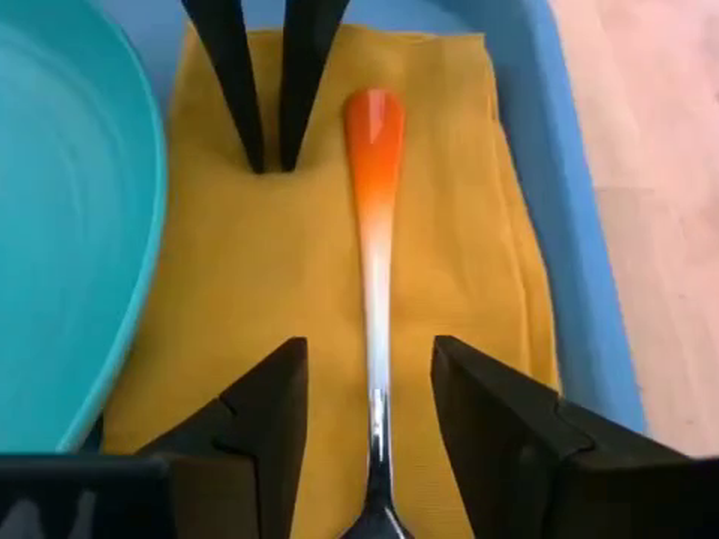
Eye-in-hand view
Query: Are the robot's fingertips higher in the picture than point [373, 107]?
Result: No.
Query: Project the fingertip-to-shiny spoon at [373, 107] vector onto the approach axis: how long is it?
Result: ~8.3 cm.
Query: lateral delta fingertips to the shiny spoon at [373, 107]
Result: Right by 0.8 cm.
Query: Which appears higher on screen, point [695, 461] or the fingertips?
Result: The fingertips.
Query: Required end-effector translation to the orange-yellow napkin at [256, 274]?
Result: Left by 3.0 cm, up by 0.5 cm, forward by 3.8 cm.
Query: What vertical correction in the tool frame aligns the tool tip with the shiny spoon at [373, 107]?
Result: Up by 5.0 cm.
